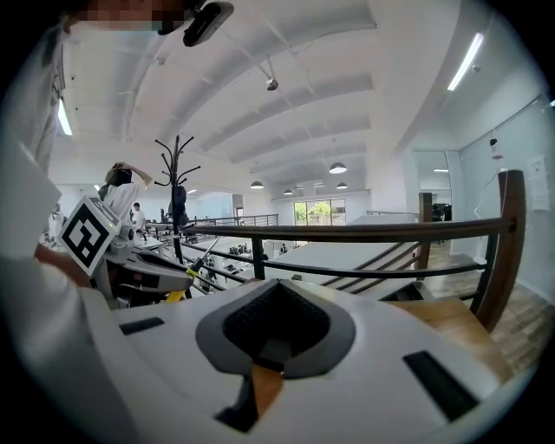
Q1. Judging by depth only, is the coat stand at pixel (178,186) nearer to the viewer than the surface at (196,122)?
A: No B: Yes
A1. B

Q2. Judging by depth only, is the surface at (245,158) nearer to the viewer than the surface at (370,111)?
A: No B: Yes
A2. A

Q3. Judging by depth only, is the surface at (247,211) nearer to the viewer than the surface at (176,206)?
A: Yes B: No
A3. B

